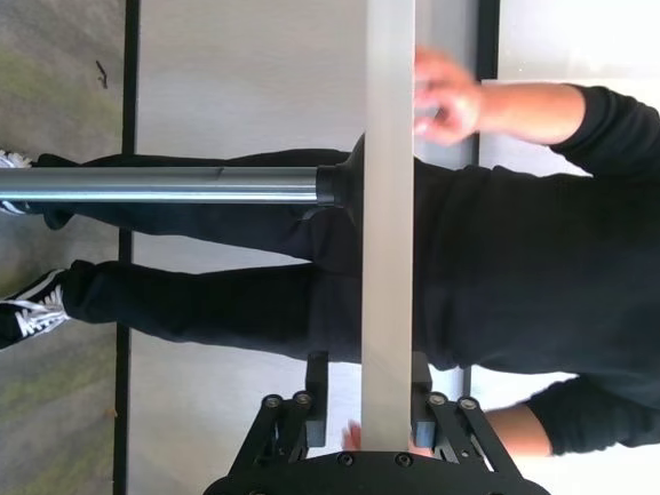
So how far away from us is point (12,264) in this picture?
36.5 inches
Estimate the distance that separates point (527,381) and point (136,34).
56.6 inches
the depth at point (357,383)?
48.0 inches
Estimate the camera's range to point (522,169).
45.4 inches
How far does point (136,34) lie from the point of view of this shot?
50.9 inches
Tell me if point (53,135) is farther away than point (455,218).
yes
